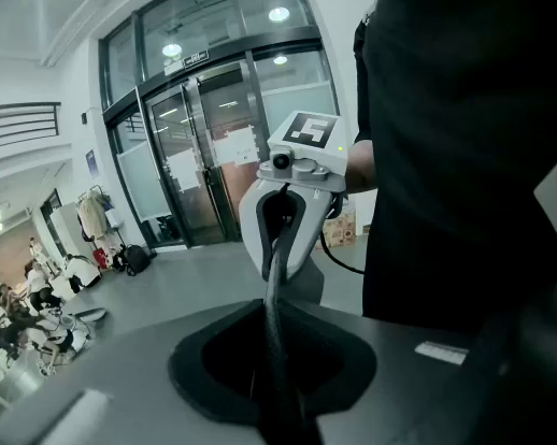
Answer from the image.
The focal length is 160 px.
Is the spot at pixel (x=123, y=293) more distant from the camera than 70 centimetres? yes
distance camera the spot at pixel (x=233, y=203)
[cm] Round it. Maybe 202 centimetres.
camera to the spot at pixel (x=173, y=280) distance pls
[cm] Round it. Somewhere near 163 centimetres.
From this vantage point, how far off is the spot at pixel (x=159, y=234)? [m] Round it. Close to 2.34 metres.
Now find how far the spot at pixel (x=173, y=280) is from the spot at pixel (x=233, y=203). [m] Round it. They're about 1.19 metres apart.
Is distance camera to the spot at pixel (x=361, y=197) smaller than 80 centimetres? no
